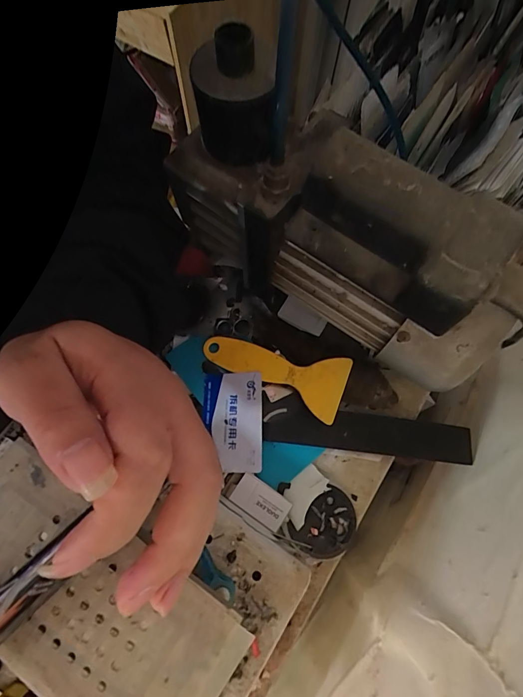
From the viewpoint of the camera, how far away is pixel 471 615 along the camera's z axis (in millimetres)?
242

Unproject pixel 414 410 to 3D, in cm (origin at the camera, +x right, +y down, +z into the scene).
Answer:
(14.7, 5.9, 36.2)

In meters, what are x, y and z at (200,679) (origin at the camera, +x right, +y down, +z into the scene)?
(-0.030, 0.163, 0.186)

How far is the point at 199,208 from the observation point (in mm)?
300

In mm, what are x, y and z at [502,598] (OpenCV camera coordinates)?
(147, 152, 231)

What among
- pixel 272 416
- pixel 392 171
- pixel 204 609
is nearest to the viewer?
pixel 204 609

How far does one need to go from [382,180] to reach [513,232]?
76 millimetres

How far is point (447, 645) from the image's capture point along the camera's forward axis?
0.241 metres

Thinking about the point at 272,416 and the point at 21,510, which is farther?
the point at 272,416

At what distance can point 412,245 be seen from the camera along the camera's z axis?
220 millimetres

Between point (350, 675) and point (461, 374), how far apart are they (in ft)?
0.875

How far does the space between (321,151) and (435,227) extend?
0.086 m

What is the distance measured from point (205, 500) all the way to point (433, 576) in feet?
0.810

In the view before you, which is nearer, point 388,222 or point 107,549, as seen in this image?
point 107,549

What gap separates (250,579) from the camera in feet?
0.806

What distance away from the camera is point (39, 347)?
15.7cm

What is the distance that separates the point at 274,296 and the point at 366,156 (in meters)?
0.160

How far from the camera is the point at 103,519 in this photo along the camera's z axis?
0.409 feet

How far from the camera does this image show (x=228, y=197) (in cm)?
27.1

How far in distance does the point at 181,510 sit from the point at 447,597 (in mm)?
232

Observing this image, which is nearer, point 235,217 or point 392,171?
point 392,171

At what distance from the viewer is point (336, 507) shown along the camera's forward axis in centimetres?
32.6

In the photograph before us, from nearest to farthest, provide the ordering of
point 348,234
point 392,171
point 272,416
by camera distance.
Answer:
point 392,171 → point 348,234 → point 272,416
